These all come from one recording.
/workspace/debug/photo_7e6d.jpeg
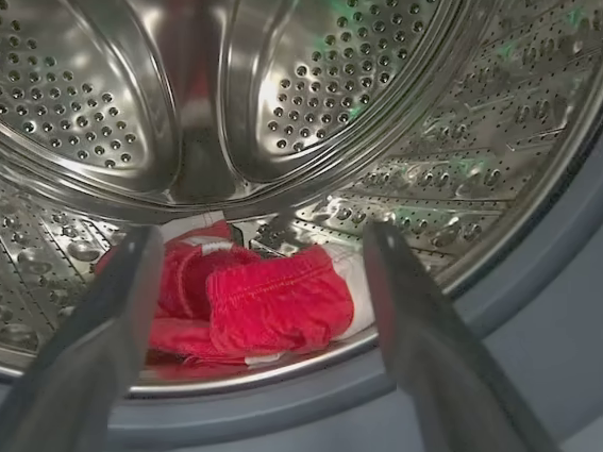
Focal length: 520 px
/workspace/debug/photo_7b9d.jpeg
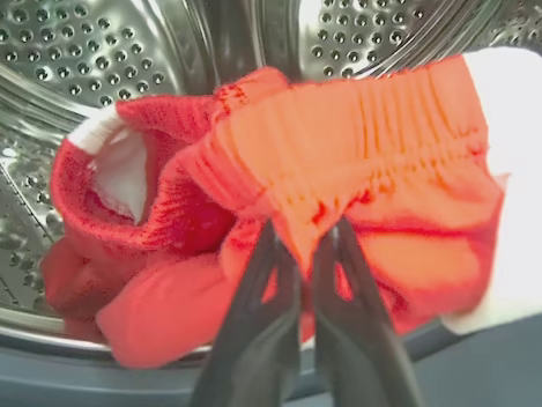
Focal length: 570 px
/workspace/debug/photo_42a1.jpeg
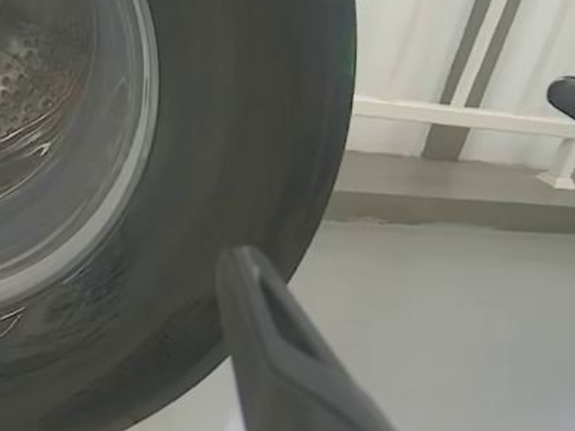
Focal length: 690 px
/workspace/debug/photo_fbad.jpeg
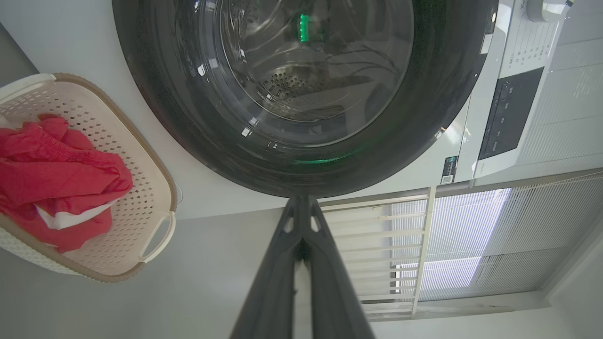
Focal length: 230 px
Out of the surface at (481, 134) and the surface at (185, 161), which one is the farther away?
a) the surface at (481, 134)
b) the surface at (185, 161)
b
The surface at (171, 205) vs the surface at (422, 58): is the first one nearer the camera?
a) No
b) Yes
a
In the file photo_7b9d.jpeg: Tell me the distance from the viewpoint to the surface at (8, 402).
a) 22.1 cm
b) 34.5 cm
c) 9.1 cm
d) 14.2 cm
a
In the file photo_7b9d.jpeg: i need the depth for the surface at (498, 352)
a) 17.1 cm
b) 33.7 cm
a
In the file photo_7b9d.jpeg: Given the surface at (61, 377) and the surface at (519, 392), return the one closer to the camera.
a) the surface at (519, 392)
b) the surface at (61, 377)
a
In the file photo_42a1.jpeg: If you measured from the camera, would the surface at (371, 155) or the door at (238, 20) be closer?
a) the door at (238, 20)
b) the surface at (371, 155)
a
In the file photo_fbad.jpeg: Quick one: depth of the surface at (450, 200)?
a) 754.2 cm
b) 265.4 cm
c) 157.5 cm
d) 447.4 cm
c
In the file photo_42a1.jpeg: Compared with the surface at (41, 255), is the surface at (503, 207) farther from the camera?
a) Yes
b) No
a
